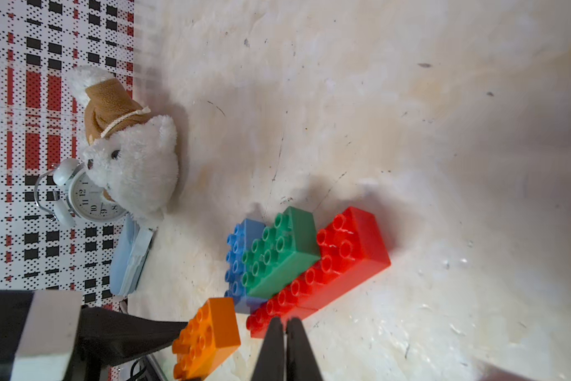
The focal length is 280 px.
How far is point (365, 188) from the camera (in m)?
0.18
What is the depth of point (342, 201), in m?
0.19
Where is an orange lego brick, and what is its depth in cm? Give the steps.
Position in the image: (209, 340)
Edges: (188, 323), (225, 358)
Span in pixels = sqrt((225 - 188)^2 + (358 - 323)^2) = 51 px
Physical span ≈ 3.8 cm
Depth = focal length * physical span / span in pixels = 280 * 3.8 / 51 = 20.9 cm
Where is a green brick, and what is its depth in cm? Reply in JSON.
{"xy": [284, 253], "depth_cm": 17.4}
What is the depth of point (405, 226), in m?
0.16
